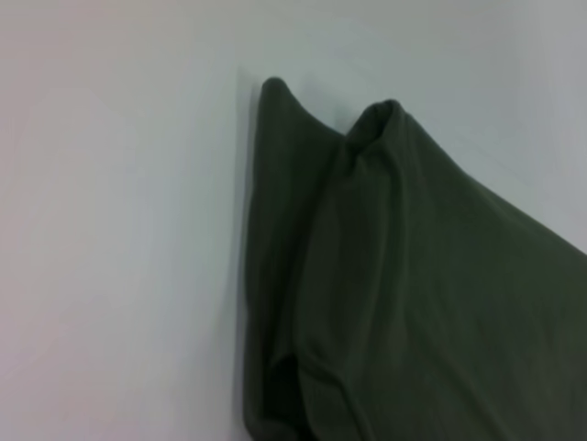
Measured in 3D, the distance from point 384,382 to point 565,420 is 0.148 meters.
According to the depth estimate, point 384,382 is 0.252 meters from the camera.
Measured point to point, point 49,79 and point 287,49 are 0.147 meters apart.
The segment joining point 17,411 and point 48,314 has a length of 0.030 meters.
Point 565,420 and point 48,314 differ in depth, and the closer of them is point 48,314.
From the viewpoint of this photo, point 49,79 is 0.217 meters away.
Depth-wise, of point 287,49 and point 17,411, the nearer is point 17,411.
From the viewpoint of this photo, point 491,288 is 0.341 meters away.
